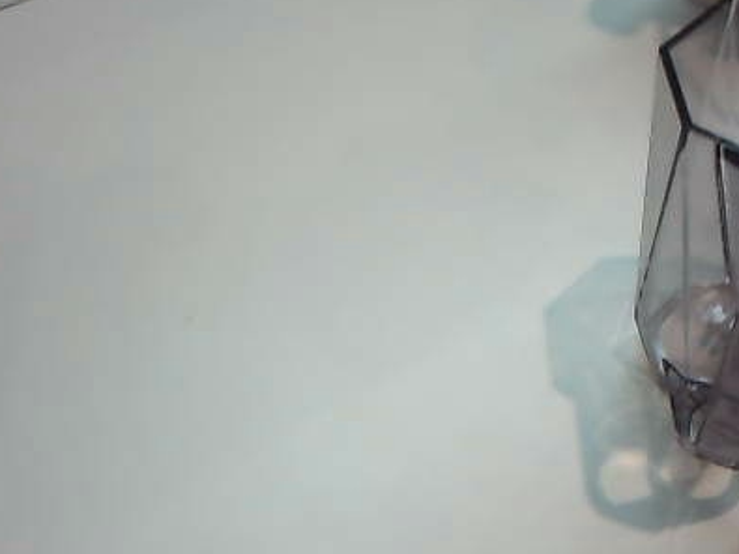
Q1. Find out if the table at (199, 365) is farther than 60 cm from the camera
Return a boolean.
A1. false

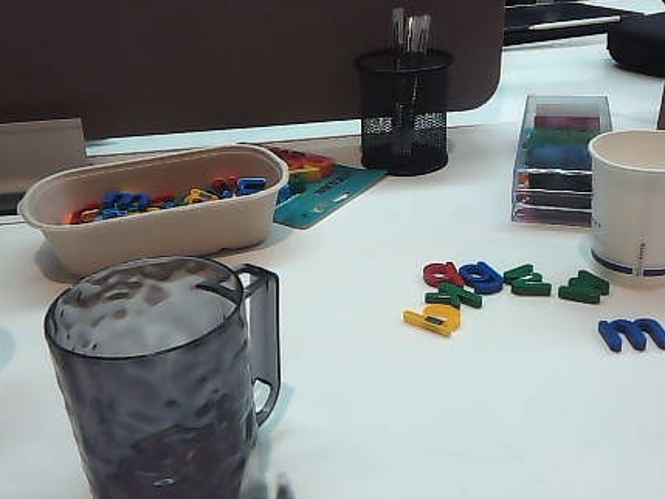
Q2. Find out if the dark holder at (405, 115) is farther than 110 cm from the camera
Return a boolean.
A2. false

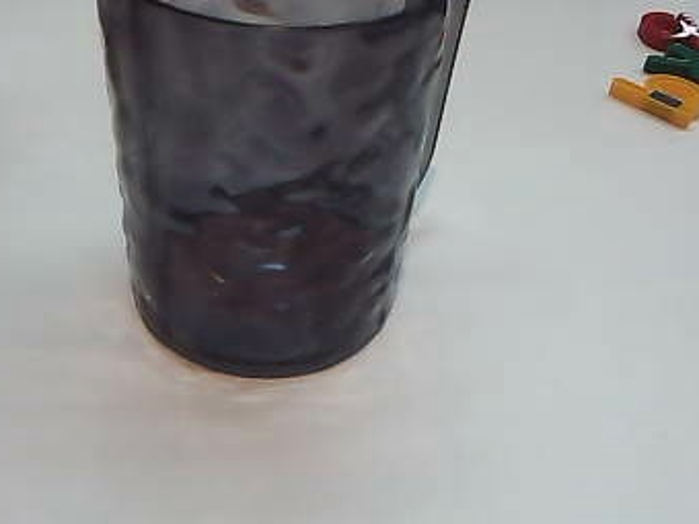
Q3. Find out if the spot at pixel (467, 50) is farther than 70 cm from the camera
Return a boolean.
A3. false

